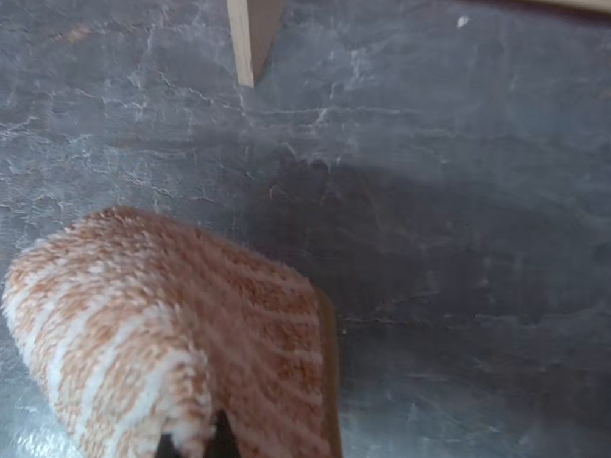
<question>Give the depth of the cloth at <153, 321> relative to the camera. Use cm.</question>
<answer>8.8 cm.</answer>
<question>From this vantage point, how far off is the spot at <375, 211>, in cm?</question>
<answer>26.9 cm.</answer>
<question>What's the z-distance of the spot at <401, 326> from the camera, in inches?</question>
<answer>10.1 in.</answer>
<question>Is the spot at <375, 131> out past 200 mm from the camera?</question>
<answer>Yes.</answer>
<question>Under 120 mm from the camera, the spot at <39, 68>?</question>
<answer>No.</answer>
